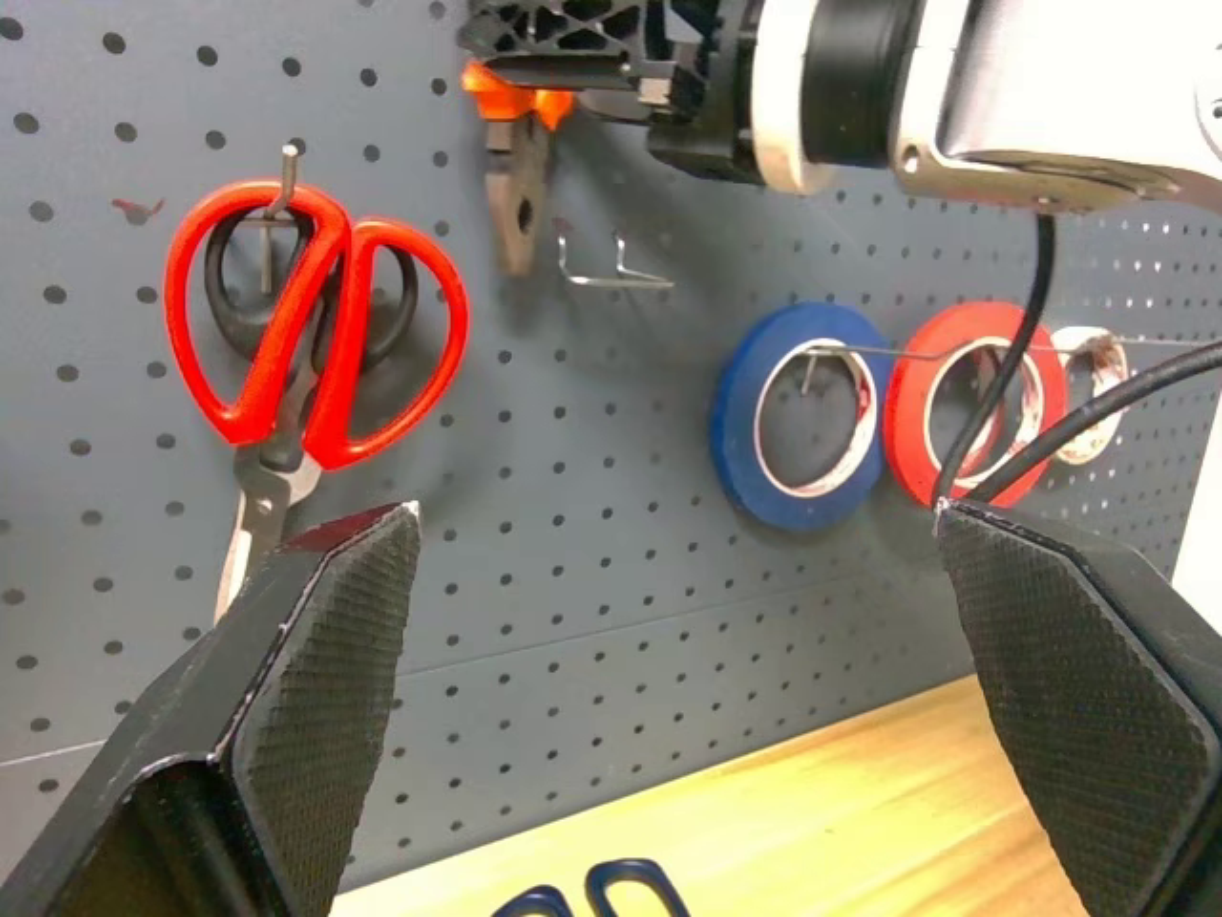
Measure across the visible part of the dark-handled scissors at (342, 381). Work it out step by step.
Actual size ≈ 8.0 cm
Edges: (198, 405), (458, 362)
Apparent size = √((458 - 198)² + (405 - 362)²) = 264 px
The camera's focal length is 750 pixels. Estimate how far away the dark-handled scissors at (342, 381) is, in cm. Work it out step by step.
Depth = focal length · actual size / apparent size = 750 · 8.0 / 264 = 22.7 cm
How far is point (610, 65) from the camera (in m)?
0.19
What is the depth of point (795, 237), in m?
0.35
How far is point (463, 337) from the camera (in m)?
0.25
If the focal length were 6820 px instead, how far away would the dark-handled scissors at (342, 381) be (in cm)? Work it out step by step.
Depth = focal length · actual size / apparent size = 6820 · 8.0 / 264 = 206.7 cm
